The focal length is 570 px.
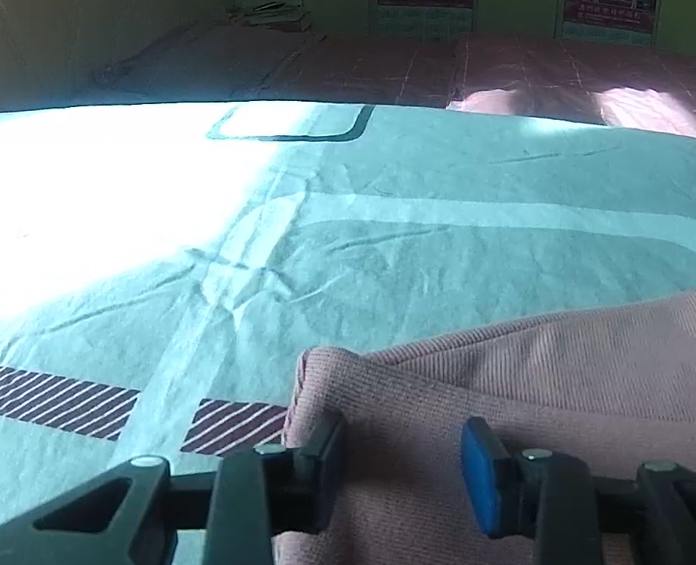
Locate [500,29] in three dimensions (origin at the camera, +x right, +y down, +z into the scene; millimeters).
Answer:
(588, -1021, 2048)

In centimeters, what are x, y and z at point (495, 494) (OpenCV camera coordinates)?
(2.9, 4.3, 10.5)

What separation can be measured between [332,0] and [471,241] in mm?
2199

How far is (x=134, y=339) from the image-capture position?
0.684 ft

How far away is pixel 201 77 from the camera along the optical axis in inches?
51.54

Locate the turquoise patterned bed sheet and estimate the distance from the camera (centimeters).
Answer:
(343, 251), 24.5 centimeters

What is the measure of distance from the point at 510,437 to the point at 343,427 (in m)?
0.048

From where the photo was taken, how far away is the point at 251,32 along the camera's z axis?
65.91 inches

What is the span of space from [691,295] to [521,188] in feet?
0.361

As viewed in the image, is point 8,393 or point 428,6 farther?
point 428,6

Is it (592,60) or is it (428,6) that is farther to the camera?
(428,6)

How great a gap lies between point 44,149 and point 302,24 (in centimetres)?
190.4

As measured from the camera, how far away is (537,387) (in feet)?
0.567

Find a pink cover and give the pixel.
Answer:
(495, 77)

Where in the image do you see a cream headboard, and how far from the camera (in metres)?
(1, 8), 0.923 metres

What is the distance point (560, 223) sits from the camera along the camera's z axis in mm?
253

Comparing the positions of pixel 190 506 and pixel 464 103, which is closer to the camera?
pixel 190 506

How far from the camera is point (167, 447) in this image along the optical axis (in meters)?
0.167

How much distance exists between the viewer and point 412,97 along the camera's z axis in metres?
1.194

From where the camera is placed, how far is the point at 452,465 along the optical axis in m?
0.146

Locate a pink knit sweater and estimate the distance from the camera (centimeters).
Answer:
(647, 388), 16.7 centimeters
